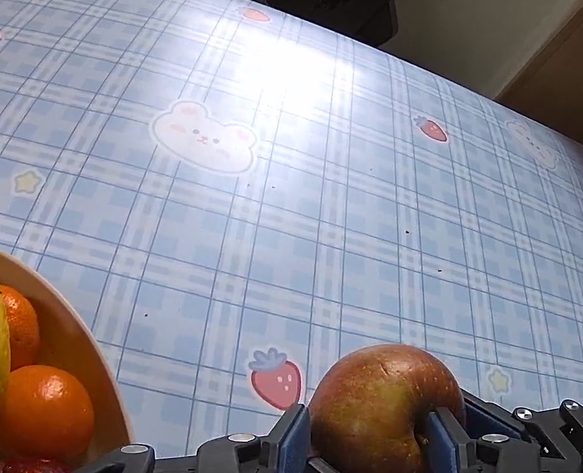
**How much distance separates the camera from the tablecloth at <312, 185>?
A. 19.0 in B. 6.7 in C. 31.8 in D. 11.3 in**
D

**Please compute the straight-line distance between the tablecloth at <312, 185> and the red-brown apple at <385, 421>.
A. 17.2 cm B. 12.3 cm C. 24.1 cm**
A

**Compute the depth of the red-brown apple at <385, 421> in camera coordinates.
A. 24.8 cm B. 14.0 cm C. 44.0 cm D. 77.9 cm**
B

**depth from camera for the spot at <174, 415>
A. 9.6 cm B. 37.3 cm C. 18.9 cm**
C

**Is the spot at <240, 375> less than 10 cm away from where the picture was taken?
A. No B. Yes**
A

